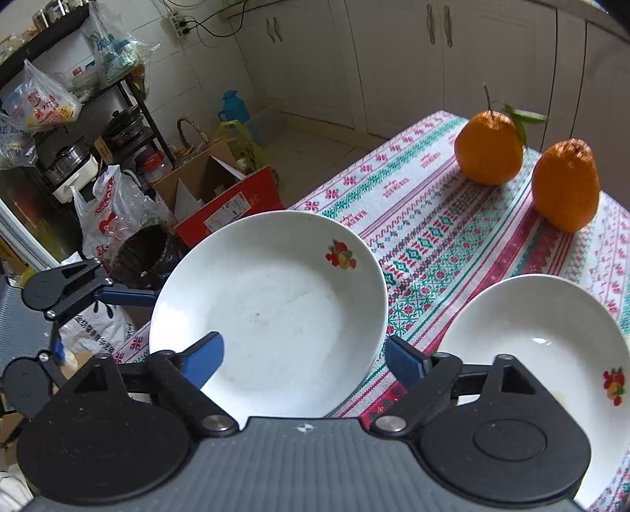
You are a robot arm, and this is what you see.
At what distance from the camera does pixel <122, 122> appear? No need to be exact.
105 centimetres.
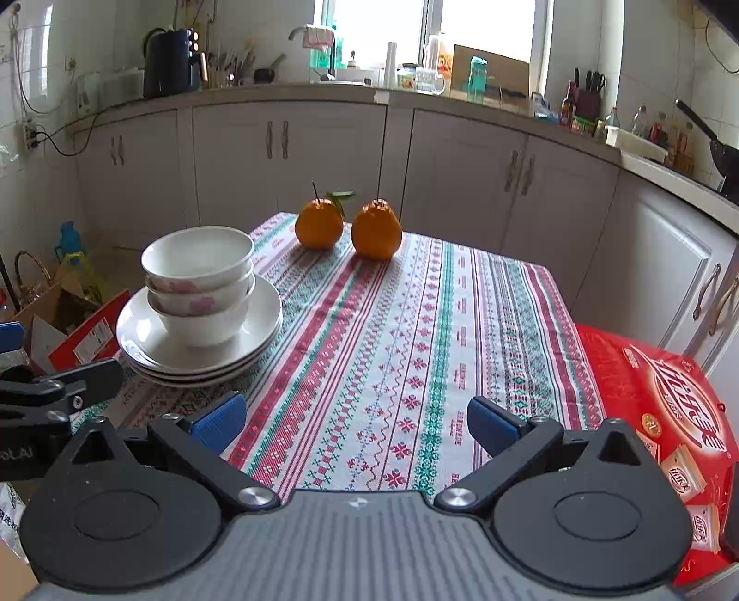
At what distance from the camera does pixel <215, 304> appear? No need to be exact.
28 centimetres.
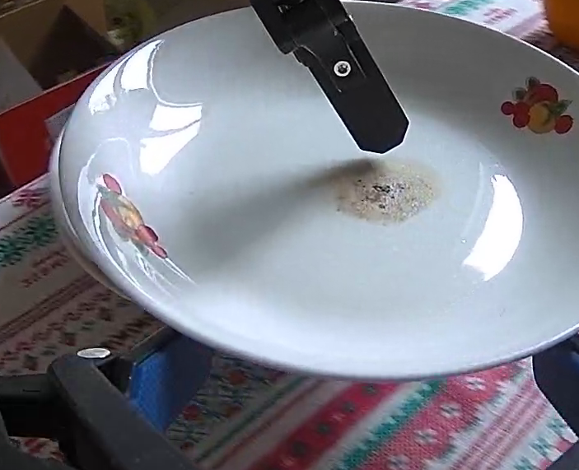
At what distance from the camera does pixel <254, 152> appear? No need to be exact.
19 centimetres.
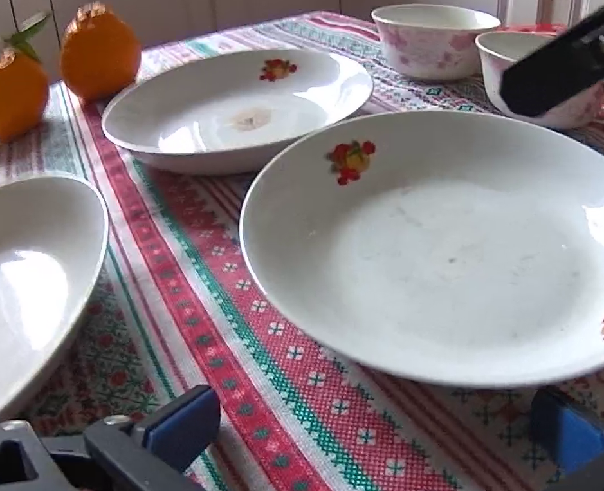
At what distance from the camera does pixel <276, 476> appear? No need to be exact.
14 centimetres.
